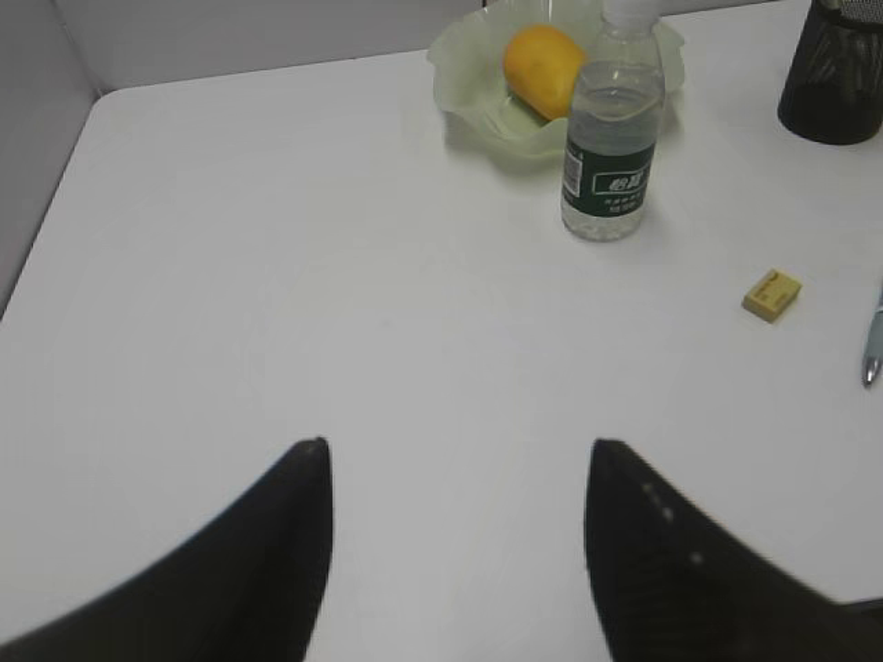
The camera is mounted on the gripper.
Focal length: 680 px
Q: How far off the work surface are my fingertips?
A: Around 23.2 cm.
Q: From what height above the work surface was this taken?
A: Around 34.6 cm.
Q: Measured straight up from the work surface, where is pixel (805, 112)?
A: Around 2.0 cm.
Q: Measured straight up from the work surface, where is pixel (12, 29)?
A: Around 11.1 cm.
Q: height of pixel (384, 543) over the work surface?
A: Around 0.0 cm.
